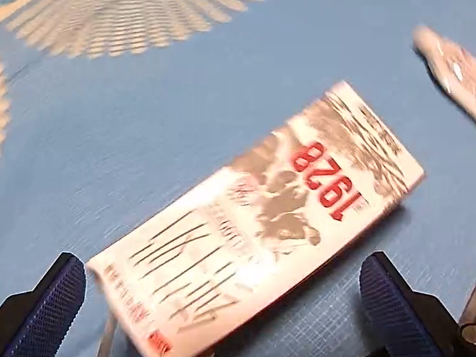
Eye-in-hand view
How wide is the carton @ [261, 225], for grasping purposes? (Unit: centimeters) 4.8cm
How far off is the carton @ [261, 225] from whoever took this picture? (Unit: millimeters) 125mm
